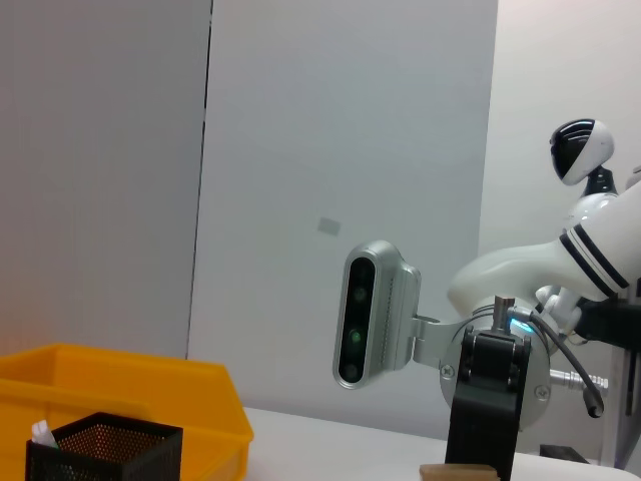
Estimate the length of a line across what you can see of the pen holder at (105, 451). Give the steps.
Actual span ≈ 9.6 cm
Edge pixels: (26, 446), (181, 446)
Apparent span = 181 - 26 = 155 px
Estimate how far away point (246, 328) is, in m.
0.885
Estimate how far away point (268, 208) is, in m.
0.875
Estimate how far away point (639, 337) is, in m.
1.803
